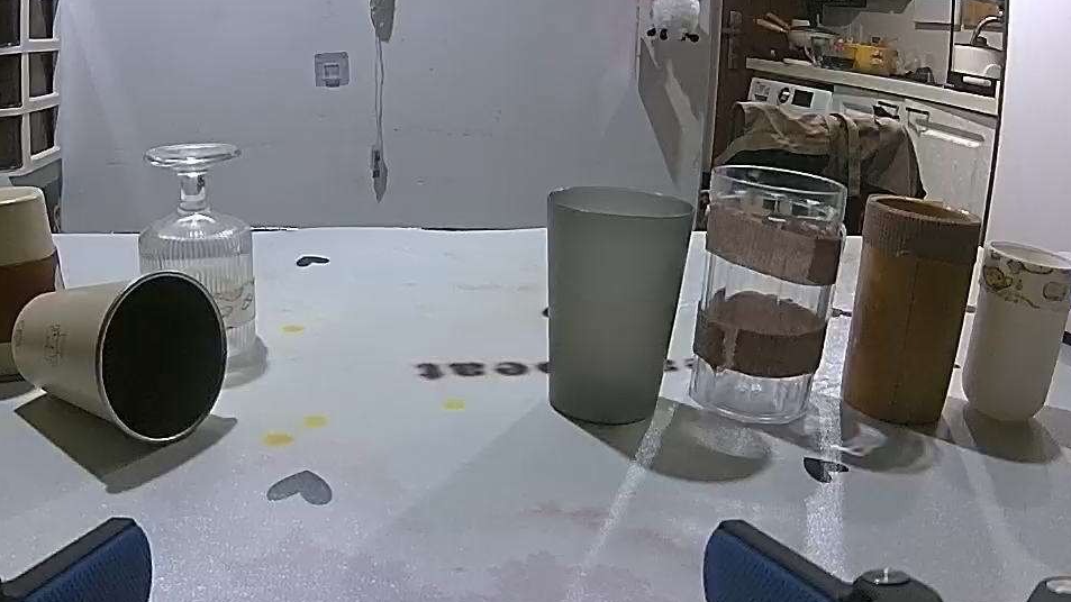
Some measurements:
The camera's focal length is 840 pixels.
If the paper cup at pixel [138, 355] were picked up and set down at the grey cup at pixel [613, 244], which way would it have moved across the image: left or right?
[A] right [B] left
A
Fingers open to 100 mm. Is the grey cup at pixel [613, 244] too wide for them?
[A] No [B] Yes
A
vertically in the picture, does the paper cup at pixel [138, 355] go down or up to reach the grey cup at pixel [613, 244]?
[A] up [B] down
A
